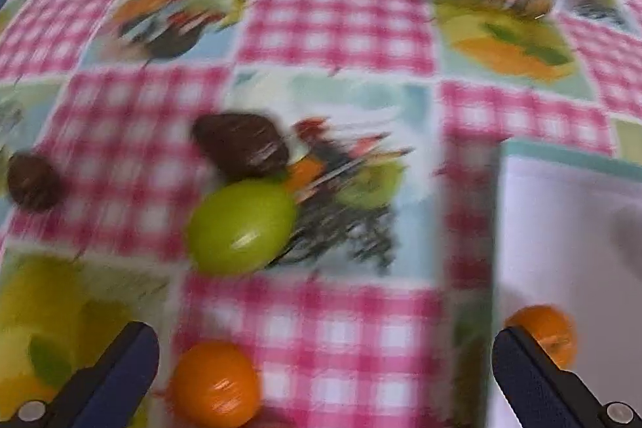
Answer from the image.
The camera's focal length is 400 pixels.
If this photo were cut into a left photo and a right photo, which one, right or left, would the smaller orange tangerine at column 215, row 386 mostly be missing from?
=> Right
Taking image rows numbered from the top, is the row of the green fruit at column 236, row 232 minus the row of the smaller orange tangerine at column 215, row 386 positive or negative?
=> Negative
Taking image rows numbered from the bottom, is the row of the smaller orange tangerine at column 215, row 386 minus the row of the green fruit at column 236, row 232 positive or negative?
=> Negative
